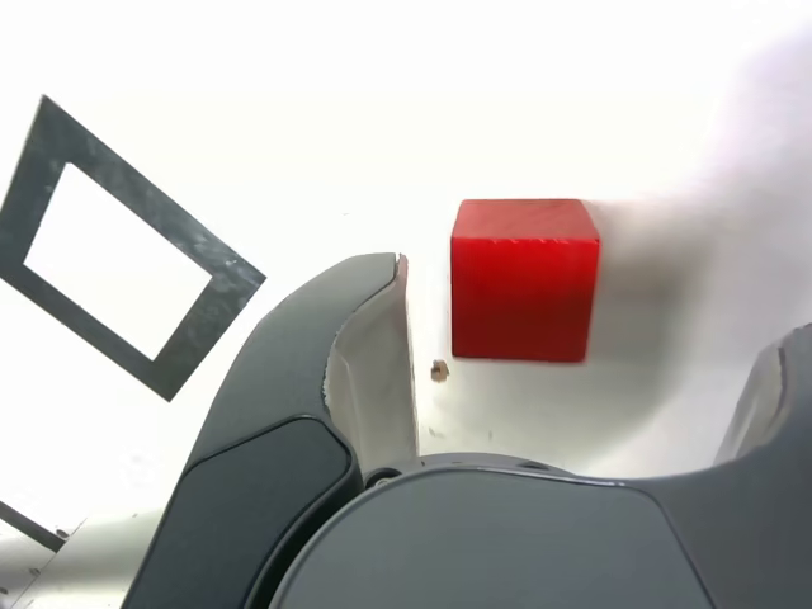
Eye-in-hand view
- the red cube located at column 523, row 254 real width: 3.9 centimeters
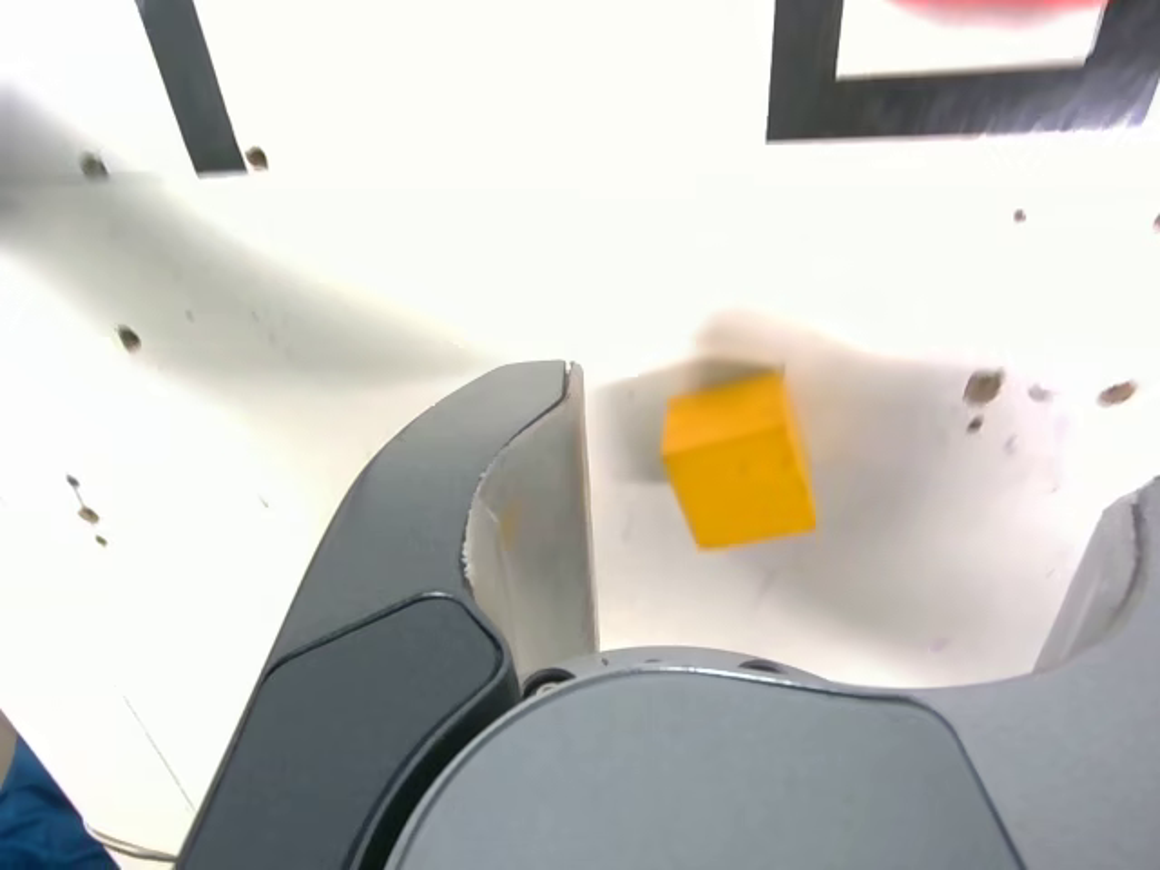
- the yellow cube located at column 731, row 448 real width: 4.2 centimeters
